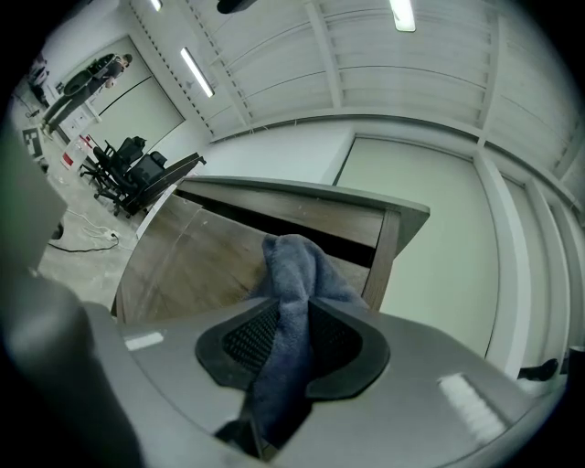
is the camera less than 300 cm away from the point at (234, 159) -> yes
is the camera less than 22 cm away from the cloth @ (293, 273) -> yes
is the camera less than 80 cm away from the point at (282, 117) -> no
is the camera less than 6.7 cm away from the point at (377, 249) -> no
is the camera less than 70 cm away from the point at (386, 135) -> no
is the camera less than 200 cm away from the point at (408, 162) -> yes
